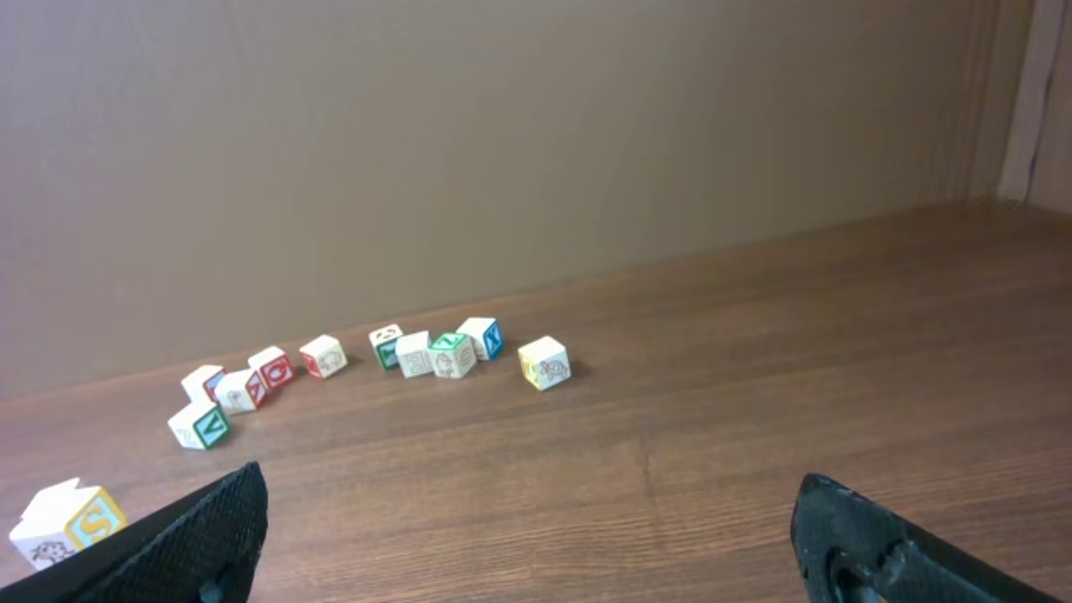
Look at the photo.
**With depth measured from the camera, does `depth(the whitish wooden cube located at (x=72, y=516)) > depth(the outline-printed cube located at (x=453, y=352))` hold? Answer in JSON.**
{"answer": "no"}

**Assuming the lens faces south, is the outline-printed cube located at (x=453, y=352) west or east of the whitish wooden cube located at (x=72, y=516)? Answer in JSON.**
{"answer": "west"}

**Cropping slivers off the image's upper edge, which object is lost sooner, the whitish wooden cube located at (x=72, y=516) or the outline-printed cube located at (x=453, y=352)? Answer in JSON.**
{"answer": "the outline-printed cube"}

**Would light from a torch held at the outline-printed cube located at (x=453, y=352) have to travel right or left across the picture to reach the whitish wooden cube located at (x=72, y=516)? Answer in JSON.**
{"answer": "left"}

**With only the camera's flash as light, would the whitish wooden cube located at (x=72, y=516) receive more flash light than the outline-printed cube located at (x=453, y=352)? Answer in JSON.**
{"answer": "yes"}

